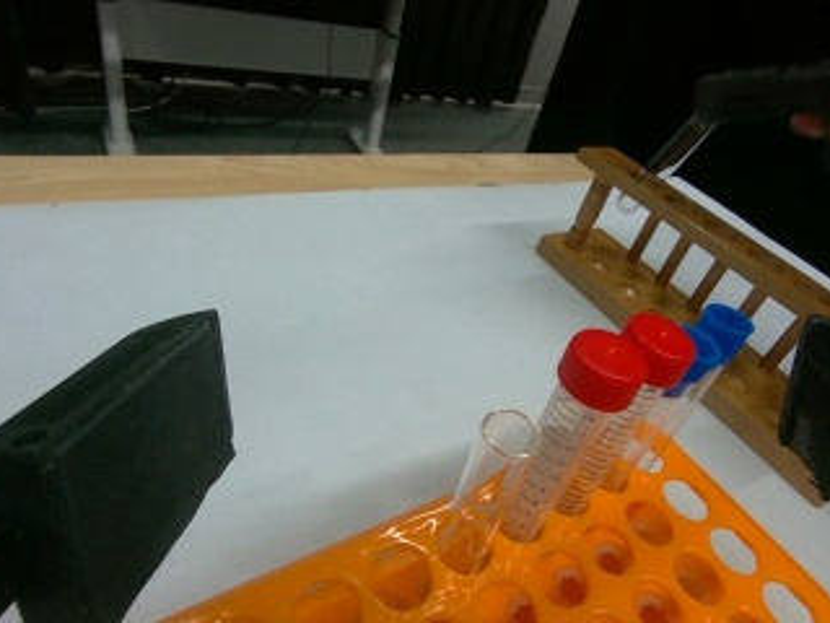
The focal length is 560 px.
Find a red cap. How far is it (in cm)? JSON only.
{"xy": [603, 367], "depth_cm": 13.6}
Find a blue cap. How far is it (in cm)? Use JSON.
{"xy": [724, 323], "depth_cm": 18.2}
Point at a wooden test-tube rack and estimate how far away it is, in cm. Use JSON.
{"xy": [605, 268], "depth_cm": 40.5}
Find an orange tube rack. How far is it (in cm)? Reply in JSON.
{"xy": [662, 556], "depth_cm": 18.6}
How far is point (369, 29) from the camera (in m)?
1.70
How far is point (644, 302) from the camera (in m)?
0.38
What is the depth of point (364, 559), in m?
0.16
